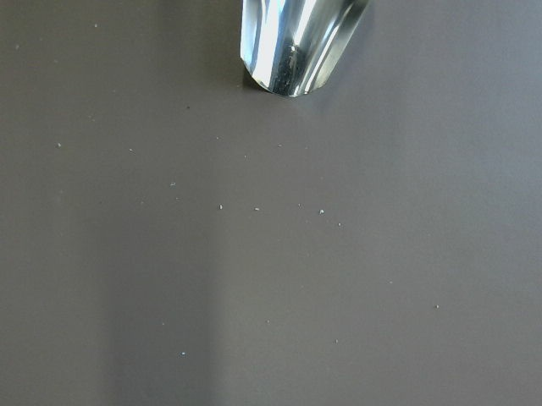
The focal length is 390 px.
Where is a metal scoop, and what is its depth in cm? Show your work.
Location: (294, 40)
Edges: (240, 48), (344, 48)
Size in the image = 344 − 240 = 104 px
Real size ≈ 7.6 cm
Distance = focal length × real size ÷ size in the image = 390 × 7.6 ÷ 104 = 28.5 cm
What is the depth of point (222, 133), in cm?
31.4
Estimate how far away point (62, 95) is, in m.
0.312
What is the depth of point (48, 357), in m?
0.318
